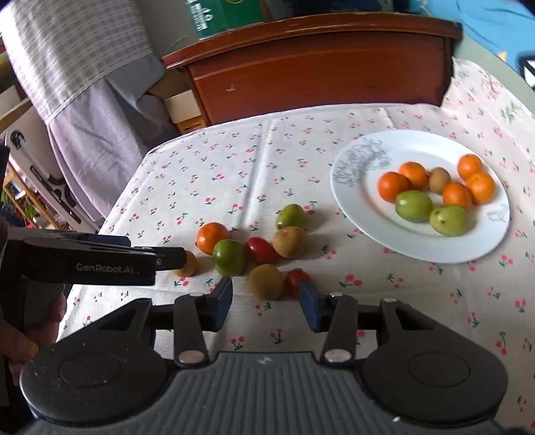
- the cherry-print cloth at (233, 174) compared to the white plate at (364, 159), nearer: the white plate
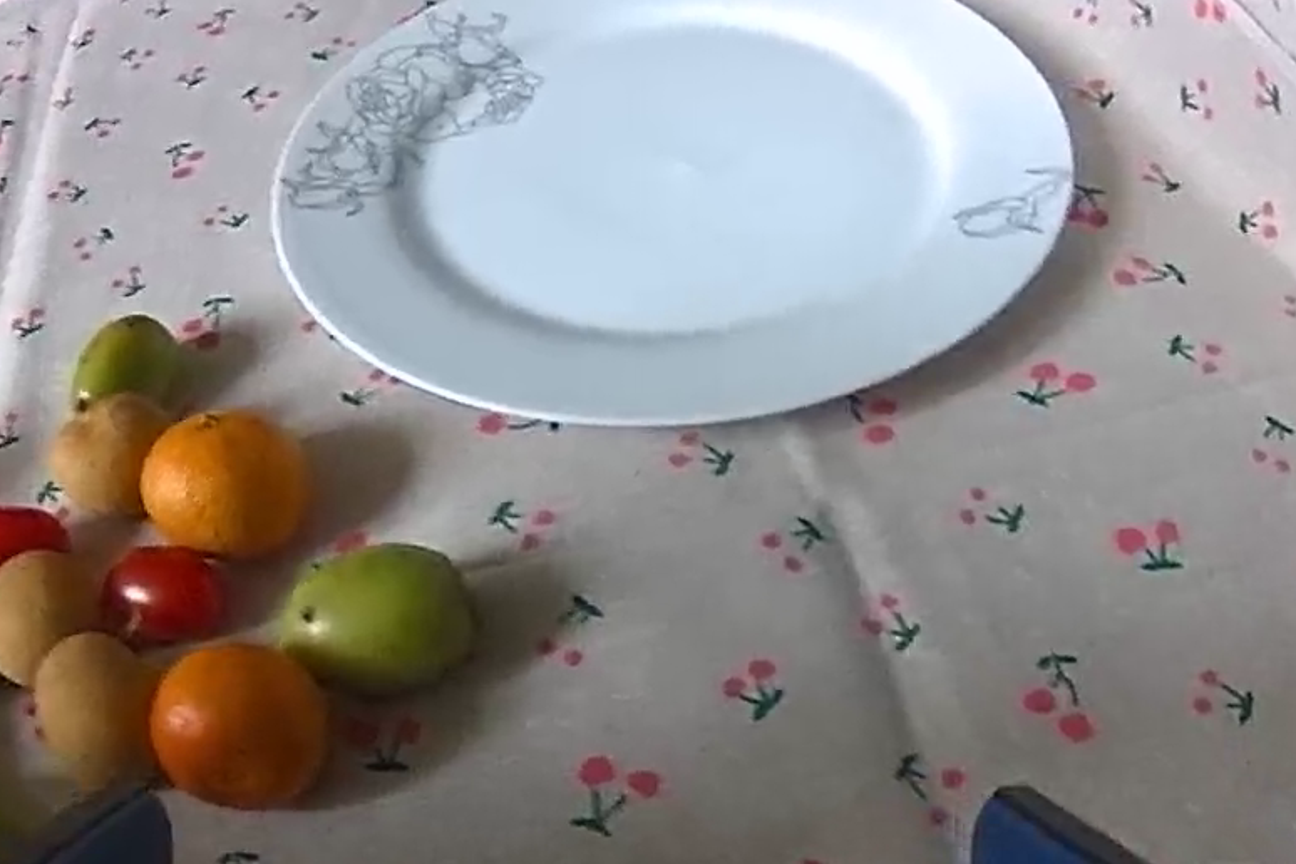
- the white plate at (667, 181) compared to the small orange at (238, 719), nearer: the small orange
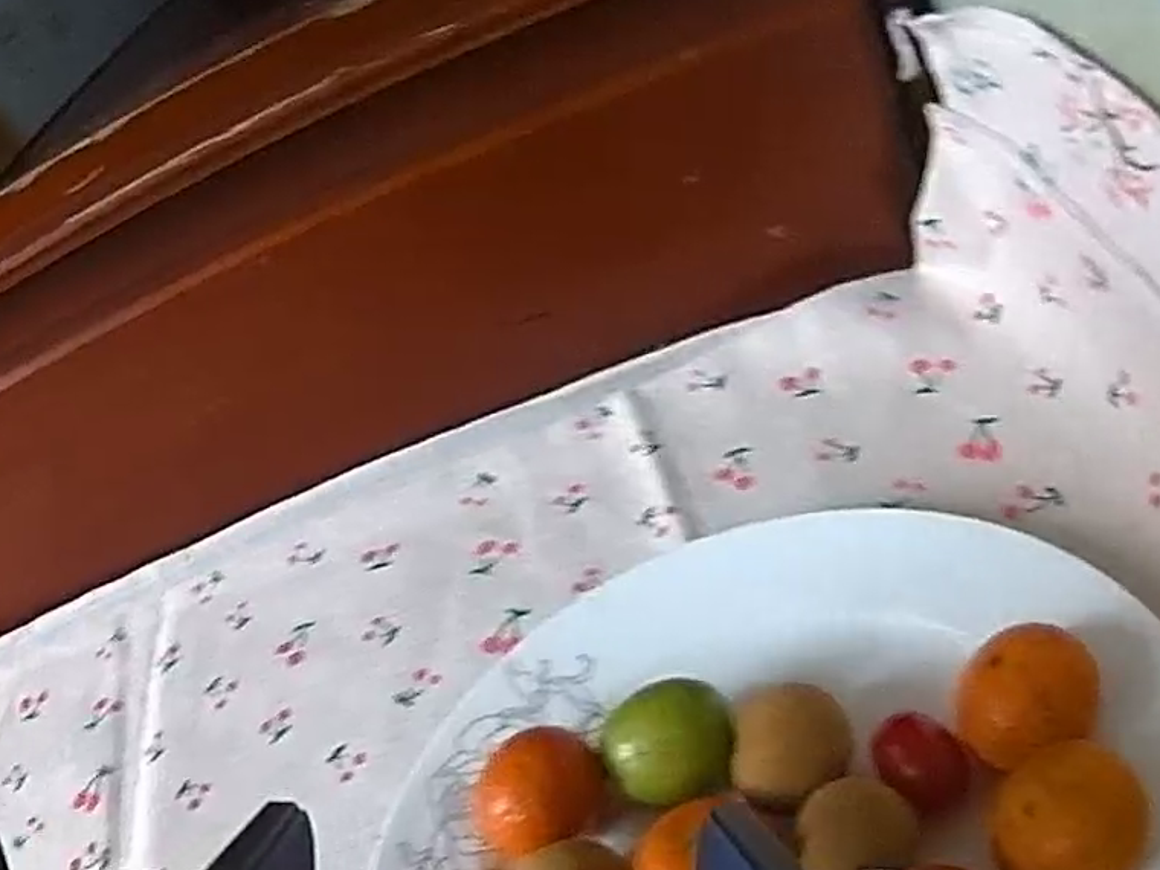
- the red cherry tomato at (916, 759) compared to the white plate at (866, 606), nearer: the red cherry tomato
